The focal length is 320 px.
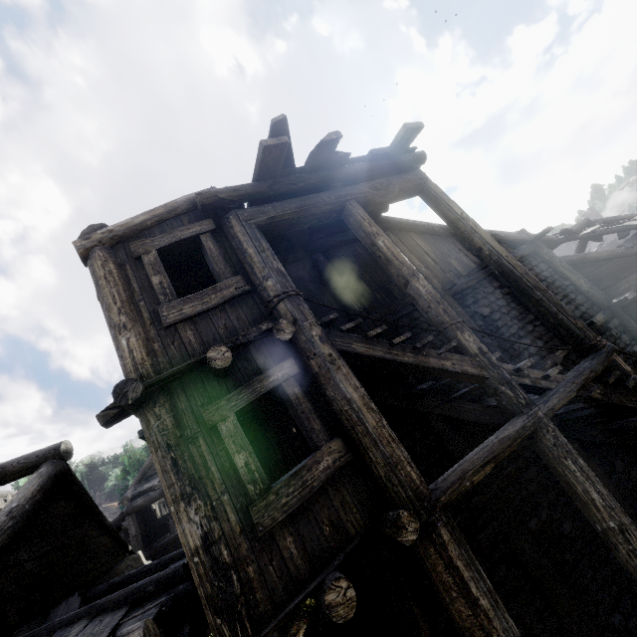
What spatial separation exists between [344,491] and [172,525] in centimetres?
1615

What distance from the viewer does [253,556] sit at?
3.30 m

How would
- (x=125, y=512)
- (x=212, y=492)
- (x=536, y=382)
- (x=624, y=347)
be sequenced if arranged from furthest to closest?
(x=125, y=512) → (x=624, y=347) → (x=536, y=382) → (x=212, y=492)

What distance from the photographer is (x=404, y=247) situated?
906 cm

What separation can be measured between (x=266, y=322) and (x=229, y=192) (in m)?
2.39

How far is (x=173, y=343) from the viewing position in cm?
432

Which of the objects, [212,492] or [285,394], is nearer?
[212,492]

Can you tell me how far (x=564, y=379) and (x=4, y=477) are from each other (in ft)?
34.5

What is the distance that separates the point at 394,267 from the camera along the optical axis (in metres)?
5.70

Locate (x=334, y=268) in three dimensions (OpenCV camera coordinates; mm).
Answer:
(423, -1293, 8195)

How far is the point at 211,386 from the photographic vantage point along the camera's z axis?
4141 mm

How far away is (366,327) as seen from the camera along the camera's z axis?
7.37 metres

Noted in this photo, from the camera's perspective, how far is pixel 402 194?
6.87 m

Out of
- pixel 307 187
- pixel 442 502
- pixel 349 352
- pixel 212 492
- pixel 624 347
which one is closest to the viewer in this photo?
pixel 212 492

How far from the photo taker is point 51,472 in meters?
6.18

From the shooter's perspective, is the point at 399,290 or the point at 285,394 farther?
the point at 399,290

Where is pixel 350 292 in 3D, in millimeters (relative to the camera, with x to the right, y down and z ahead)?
(795, -648, 7824)

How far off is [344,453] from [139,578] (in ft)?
17.1

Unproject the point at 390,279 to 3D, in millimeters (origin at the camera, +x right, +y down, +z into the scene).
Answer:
(1917, -1044, 8461)

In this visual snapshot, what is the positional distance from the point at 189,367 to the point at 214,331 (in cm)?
69

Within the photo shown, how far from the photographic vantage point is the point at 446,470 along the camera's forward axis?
6.23 metres

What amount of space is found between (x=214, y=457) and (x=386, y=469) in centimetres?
205

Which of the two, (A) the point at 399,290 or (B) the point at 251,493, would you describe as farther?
(A) the point at 399,290
